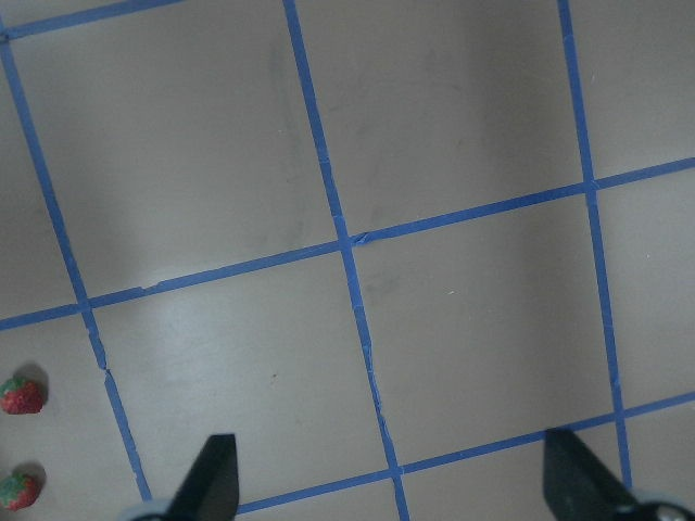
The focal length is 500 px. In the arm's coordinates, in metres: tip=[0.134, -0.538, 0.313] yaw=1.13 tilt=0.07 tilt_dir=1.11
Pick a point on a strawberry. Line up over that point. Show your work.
Strawberry: pixel (20, 393)
Spot straight below the gripper: (341, 288)
Offset right in the image ≈ -0.287 m
Offset up in the image ≈ -0.081 m
Image right, in the arm's axes = (cos(yaw), sin(yaw)) = (cos(1.13), sin(1.13)) = (0.427, 0.904)
Image up, in the arm's axes = (-sin(yaw), cos(yaw)) = (-0.904, 0.427)
Move = offset right * image right + offset up * image up = -0.287 * (0.427, 0.904) + (-0.081) * (-0.904, 0.427) = (-0.049, -0.294) m
Goal = tip + move = (0.134, -0.538) + (-0.049, -0.294) = (0.085, -0.832) m
Distance to move = sqrt((-0.049)^2 + (-0.294)^2) = 0.298 m
Already lined up (within 0.02 m)? 0.298 >= 0.02, so no
